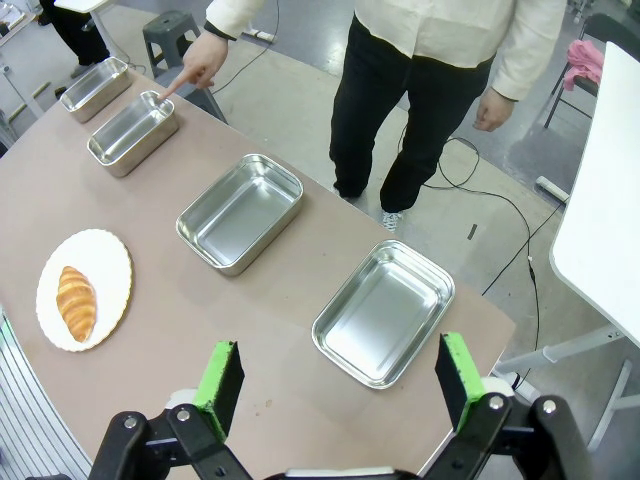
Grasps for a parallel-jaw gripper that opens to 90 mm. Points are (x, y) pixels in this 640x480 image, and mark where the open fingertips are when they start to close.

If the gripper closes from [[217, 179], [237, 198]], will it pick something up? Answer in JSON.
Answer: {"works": true}

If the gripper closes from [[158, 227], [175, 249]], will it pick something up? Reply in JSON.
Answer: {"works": false, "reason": "misses"}

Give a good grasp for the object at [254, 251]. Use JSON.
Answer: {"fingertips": [[263, 226], [288, 242]]}

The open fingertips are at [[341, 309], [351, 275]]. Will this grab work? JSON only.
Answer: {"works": false, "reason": "finger_hits_object"}

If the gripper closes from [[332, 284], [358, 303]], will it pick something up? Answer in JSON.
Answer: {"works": true}

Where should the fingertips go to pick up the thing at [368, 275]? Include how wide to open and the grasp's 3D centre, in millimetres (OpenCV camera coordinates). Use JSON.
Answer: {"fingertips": [[327, 290], [365, 293]], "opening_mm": 52, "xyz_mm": [36, 62, 497]}

